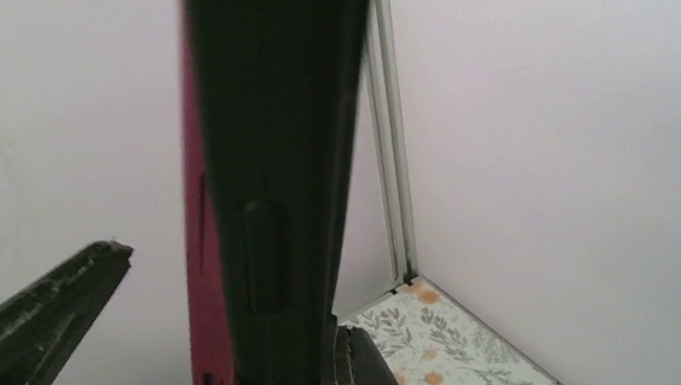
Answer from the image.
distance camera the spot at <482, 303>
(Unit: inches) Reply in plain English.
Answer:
The image puts the spot at <482, 303> at a depth of 27.5 inches.
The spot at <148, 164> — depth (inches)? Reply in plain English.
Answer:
The camera sees the spot at <148, 164> at a depth of 22.3 inches.
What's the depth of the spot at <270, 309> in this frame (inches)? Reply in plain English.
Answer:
The spot at <270, 309> is at a depth of 2.5 inches.
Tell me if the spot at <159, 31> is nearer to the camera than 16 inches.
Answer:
no
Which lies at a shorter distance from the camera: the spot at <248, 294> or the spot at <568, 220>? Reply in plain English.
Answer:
In the comparison between the spot at <248, 294> and the spot at <568, 220>, the closer to the camera is the spot at <248, 294>.
